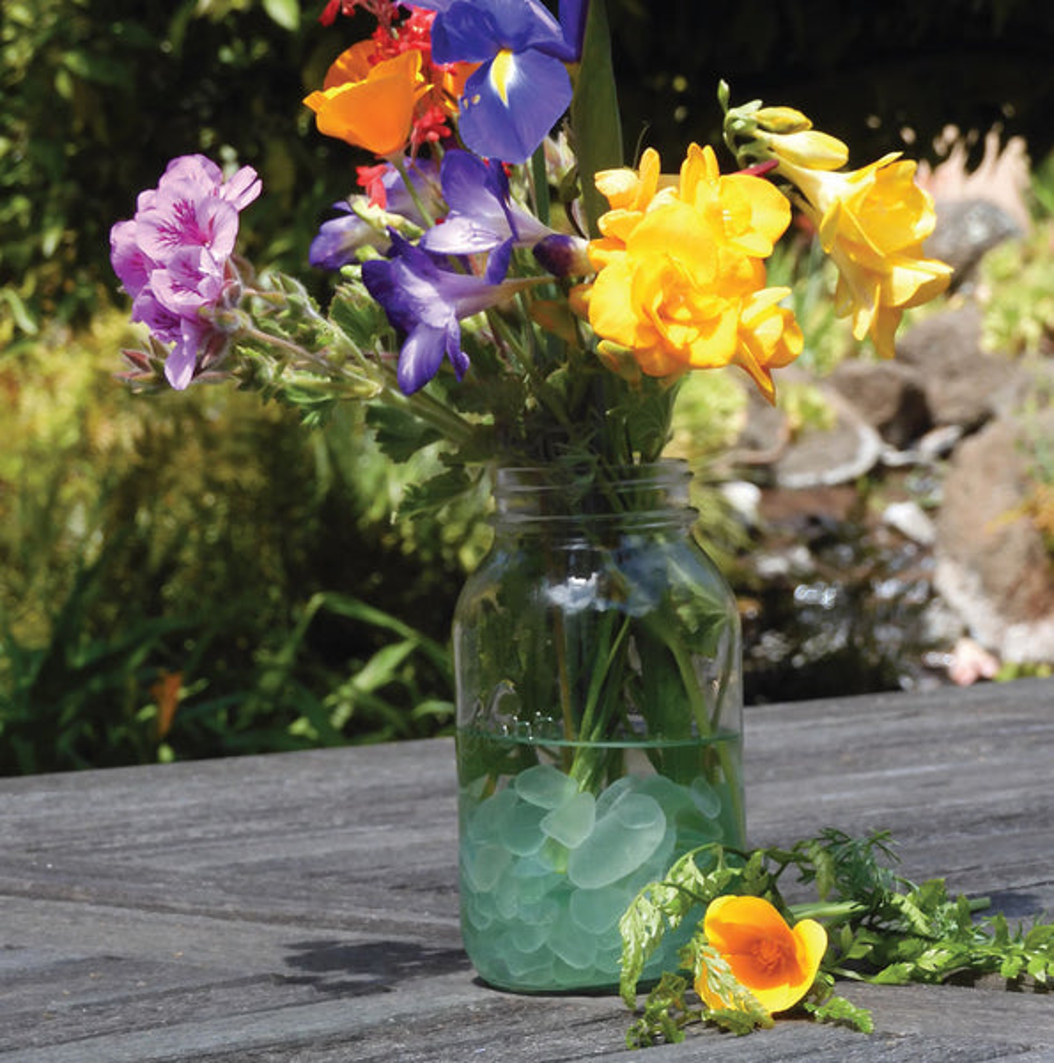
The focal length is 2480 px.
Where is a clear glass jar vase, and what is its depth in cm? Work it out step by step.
Location: (589, 718)
Opposite edges: (557, 991), (617, 470)
Apparent span = √((617 − 557)² + (991 − 470)²) = 524 px
Actual span ≈ 17.8 cm
Depth = focal length × actual span / apparent span = 2480 × 17.8 / 524 = 84.2 cm
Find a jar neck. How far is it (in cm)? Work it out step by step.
Location: (592, 496)
Opposite edges: (495, 500), (688, 495)
Apparent span = √((688 − 495)² + (500 − 495)²) = 193 px
Actual span ≈ 6.6 cm
Depth = focal length × actual span / apparent span = 2480 × 6.6 / 193 = 84.8 cm
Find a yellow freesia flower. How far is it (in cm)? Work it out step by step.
Location: (691, 270)
Opposite edges: (642, 158), (769, 397)
Apparent span = √((769 − 642)² + (397 − 158)²) = 271 px
Actual span ≈ 8.4 cm
Depth = focal length × actual span / apparent span = 2480 × 8.4 / 271 = 76.9 cm
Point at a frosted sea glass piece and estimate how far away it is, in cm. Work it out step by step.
Location: (619, 842)
Opposite edges: (574, 883), (658, 805)
Apparent span = √((658 − 574)² + (883 − 805)²) = 115 px
Actual span ≈ 3.8 cm
Depth = focal length × actual span / apparent span = 2480 × 3.8 / 115 = 81.9 cm
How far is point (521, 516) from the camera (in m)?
0.851
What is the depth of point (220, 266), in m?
0.790
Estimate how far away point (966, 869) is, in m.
1.022
